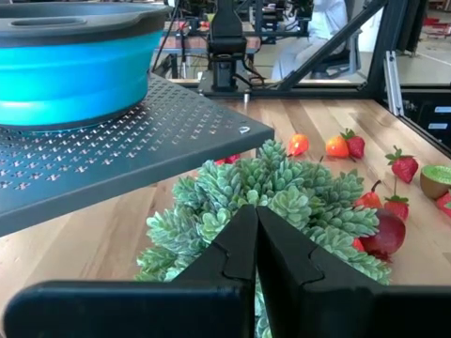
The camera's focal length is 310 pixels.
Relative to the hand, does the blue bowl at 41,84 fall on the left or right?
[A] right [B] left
B
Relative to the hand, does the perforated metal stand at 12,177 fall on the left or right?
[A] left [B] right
A
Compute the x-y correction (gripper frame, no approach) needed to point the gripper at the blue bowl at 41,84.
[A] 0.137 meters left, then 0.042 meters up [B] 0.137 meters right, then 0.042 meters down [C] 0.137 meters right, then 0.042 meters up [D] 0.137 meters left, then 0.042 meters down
A
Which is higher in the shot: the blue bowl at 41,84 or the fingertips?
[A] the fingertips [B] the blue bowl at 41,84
B
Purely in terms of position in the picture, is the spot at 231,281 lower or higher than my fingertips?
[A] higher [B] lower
B
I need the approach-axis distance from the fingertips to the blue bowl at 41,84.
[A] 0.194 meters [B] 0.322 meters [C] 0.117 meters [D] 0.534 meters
C
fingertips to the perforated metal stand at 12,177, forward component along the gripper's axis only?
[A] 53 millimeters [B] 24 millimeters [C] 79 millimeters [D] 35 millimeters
C
